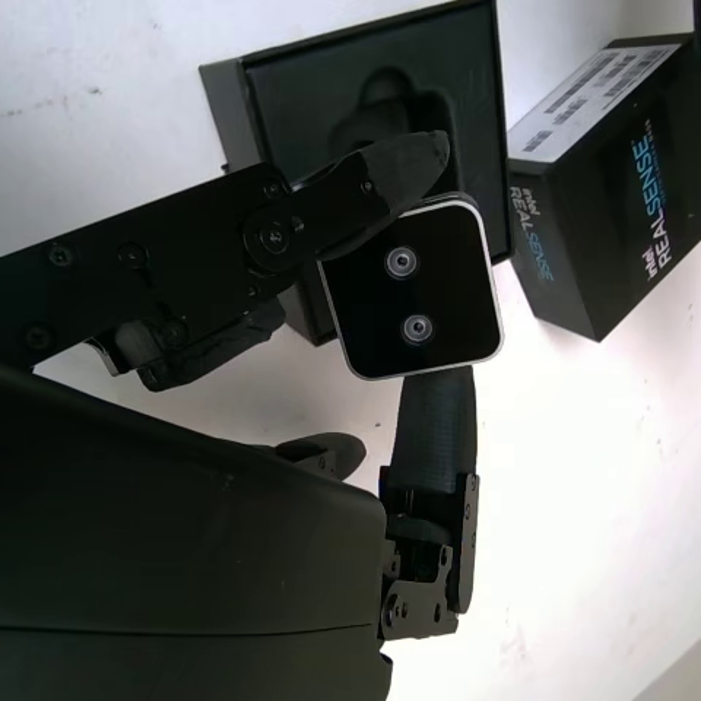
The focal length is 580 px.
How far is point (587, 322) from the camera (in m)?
0.251
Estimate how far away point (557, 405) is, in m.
0.320
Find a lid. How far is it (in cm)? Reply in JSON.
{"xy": [608, 183], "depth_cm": 22.5}
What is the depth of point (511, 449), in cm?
31.6
